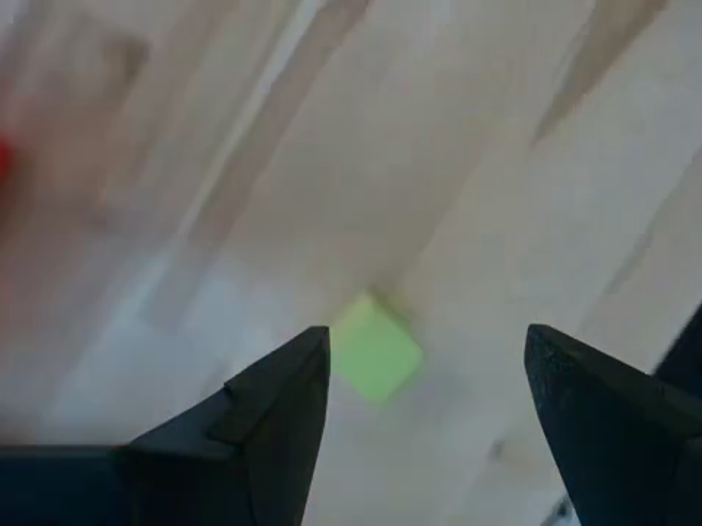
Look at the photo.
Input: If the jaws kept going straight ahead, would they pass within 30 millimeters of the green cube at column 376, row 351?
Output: no
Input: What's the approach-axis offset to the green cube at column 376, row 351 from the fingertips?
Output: 9.5 centimeters from the fingertips.
